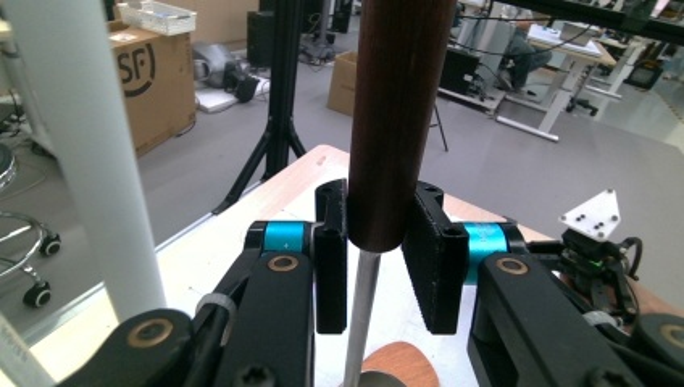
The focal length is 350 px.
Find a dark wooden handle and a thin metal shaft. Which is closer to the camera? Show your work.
Dark wooden handle: pixel (405, 24), depth ≈ 6.7 cm
Thin metal shaft: pixel (368, 258), depth ≈ 10.5 cm
Compare the depths: 6.7 < 10.5
Answer: dark wooden handle
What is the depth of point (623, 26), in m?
0.859
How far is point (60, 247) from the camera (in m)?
1.209
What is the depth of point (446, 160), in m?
2.186
